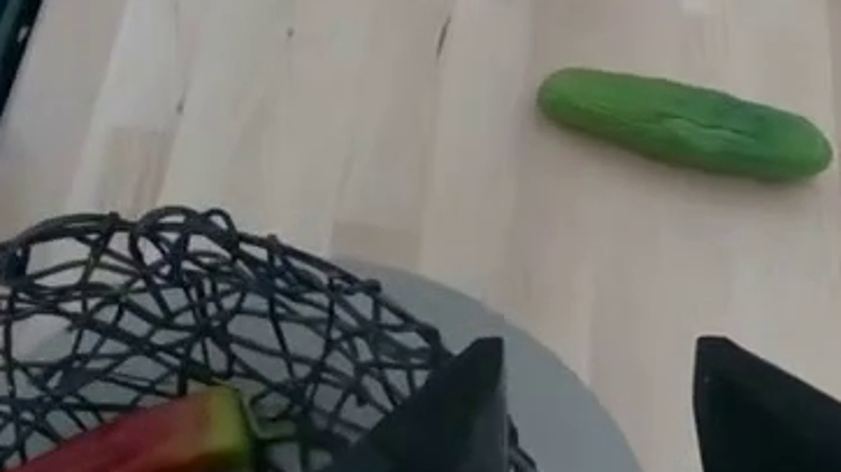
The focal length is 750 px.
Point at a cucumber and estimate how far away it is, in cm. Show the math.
Pixel: (681, 124)
Opposite edges: (539, 93), (831, 158)
Size in pixels = √((831 - 539)² + (158 - 93)²) = 299 px
Actual size ≈ 16.6 cm
Distance = focal length × actual size / size in pixels = 750 × 16.6 / 299 = 41.6 cm
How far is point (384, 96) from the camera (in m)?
0.431
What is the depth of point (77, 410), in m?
0.337
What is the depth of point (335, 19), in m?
0.444
